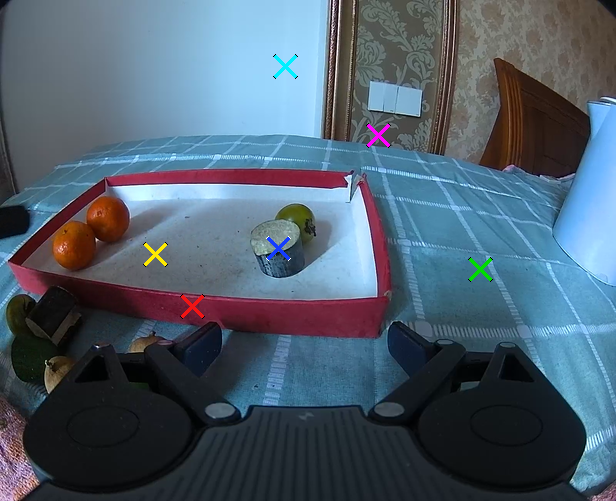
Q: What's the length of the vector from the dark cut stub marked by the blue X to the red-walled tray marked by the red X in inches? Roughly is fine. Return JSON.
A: {"estimate_in": 3}
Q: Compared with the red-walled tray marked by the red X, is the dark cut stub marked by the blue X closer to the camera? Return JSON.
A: {"estimate": false}
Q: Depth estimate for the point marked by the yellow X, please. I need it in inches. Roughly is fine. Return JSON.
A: {"estimate_in": 9}
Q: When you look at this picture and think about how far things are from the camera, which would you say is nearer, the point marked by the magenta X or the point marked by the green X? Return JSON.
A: {"estimate": "point marked by the green X"}
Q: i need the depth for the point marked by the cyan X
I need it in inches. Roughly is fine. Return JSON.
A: {"estimate_in": 28}
